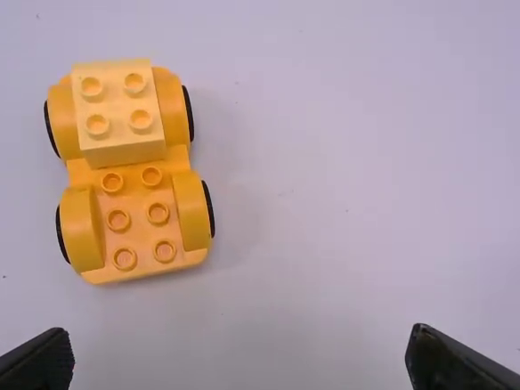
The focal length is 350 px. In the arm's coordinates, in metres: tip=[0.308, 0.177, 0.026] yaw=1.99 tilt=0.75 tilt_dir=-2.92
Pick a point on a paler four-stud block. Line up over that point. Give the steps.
Paler four-stud block: pixel (120, 115)
Going straight down, the gripper lands at: (213, 335)
Error right in the picture ~ -0.042 m
Error up in the picture ~ 0.083 m
Picture right, in the arm's axes = (cos(yaw), sin(yaw)) = (cos(1.99), sin(1.99)) = (-0.407, 0.913)
Picture up, in the arm's axes = (-sin(yaw), cos(yaw)) = (-0.913, -0.407)
Move = error right * picture right + error up * picture up = -0.042 * (-0.407, 0.913) + 0.083 * (-0.913, -0.407) = (-0.059, -0.072) m
New position = tip + move = (0.308, 0.177) + (-0.059, -0.072) = (0.249, 0.105) m
Distance to move = sqrt((-0.059)**2 + (-0.072)**2) = 0.093 m
Lined up before the move (within 0.02 m)? 0.093 >= 0.02, so no
